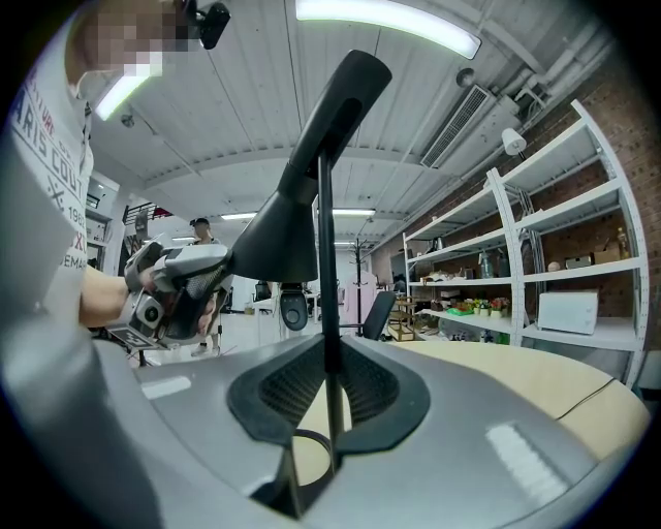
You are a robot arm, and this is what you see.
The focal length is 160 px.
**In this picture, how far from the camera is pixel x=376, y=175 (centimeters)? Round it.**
roughly 250 centimeters

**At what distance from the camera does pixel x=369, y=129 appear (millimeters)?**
roughly 1574 millimeters

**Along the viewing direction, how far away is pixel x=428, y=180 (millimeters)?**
roughly 2475 millimeters

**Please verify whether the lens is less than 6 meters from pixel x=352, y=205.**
yes

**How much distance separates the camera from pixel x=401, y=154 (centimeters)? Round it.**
roughly 190 centimeters

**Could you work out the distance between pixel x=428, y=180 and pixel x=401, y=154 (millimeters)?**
roughly 984 millimeters

